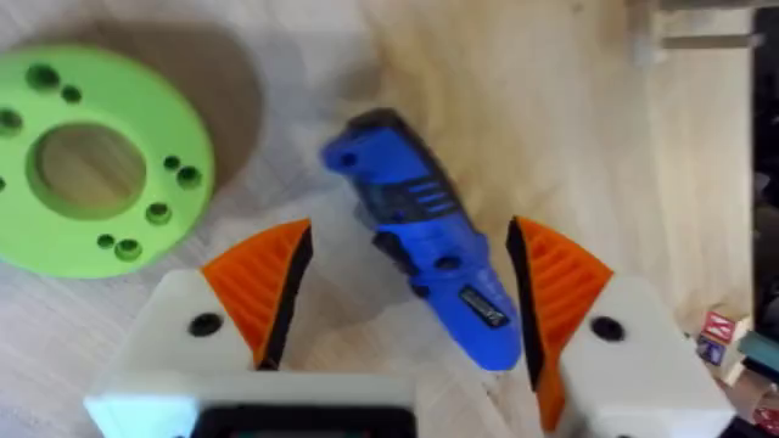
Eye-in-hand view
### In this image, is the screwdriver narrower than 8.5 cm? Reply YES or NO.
YES.

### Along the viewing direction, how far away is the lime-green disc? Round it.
~18 cm.

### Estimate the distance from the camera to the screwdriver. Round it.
~23 cm.

